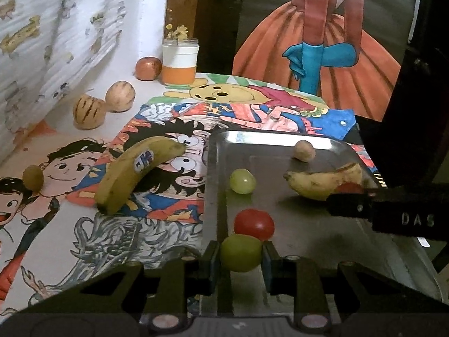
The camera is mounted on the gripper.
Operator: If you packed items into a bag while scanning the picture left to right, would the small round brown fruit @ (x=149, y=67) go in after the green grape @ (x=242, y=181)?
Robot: no
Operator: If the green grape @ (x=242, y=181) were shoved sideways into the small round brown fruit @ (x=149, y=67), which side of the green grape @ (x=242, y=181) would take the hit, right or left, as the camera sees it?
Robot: left
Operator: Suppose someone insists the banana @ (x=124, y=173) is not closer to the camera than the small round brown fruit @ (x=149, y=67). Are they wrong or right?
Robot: wrong
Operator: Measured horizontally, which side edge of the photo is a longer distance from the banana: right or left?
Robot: right
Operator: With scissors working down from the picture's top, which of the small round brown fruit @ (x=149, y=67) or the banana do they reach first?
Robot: the small round brown fruit
